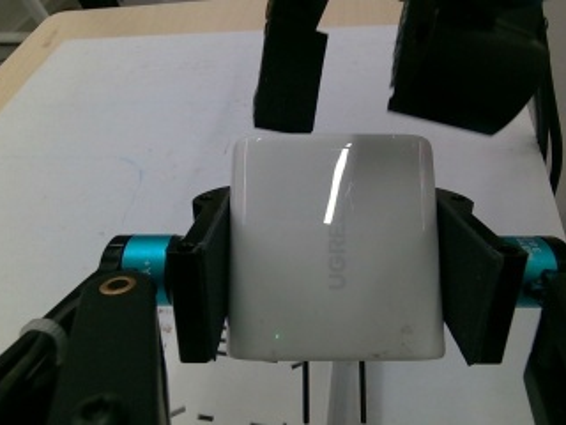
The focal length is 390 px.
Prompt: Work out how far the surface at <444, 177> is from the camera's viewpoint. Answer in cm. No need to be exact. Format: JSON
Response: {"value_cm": 27}

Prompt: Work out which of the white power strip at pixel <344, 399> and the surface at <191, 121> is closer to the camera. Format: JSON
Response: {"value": "white power strip at pixel <344, 399>"}

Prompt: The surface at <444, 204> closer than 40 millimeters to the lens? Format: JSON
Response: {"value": false}

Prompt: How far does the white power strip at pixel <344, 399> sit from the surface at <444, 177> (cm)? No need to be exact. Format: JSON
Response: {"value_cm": 16}

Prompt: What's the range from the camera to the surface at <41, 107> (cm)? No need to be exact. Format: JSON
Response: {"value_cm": 40}

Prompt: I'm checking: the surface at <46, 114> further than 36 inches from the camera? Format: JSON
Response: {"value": false}

